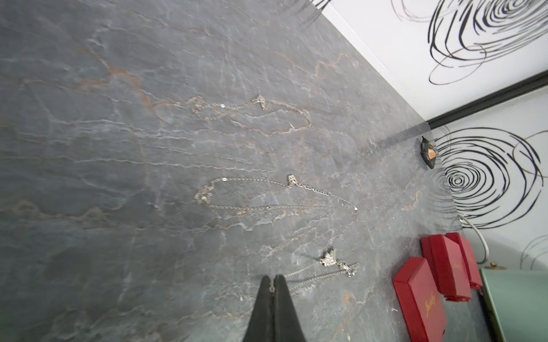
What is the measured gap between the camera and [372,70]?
0.45 metres

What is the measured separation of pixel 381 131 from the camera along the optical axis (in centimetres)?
37.9

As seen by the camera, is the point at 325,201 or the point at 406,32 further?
the point at 406,32

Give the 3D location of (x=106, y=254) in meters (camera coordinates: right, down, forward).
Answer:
(-0.083, 0.039, 0.096)

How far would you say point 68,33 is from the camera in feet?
0.36

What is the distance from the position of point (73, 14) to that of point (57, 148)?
0.08m

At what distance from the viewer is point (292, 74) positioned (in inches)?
9.50

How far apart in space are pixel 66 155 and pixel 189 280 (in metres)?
0.09

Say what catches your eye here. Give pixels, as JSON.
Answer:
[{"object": "silver necklace", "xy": [329, 260]}]

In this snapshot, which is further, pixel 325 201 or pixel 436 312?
pixel 436 312

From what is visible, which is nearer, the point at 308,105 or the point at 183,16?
the point at 183,16

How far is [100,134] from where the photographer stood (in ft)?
0.35

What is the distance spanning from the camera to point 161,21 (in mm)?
150

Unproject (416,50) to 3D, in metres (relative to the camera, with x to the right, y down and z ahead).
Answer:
(0.357, -0.284, 0.474)

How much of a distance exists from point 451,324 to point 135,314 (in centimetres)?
48.9

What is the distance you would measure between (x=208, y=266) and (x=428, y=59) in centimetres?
67.4

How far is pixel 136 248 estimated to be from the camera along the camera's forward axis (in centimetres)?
10.4

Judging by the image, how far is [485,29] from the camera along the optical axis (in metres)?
0.43
